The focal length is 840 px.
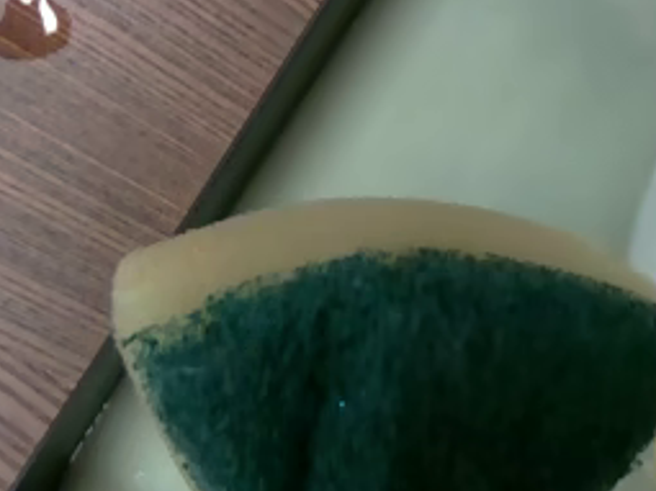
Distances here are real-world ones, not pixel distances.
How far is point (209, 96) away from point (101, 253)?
0.168 ft

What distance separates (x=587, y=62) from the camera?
229 millimetres

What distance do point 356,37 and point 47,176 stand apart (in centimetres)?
8.9

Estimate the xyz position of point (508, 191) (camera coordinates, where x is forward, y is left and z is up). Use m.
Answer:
(0.233, -0.051, 0.015)

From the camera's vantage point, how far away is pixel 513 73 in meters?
0.228

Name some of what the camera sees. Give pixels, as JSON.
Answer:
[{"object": "sponge", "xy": [405, 417]}]

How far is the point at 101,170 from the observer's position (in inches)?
9.03

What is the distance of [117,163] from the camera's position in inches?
9.03

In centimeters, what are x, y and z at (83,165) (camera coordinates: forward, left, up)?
(22.9, 6.3, 2.0)

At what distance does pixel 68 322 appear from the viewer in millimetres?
235

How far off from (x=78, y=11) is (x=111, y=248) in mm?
60

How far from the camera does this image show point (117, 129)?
0.749 ft

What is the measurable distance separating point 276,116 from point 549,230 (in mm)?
80

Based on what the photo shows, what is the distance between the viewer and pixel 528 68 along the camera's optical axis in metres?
0.228

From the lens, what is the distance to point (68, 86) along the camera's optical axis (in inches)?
8.91
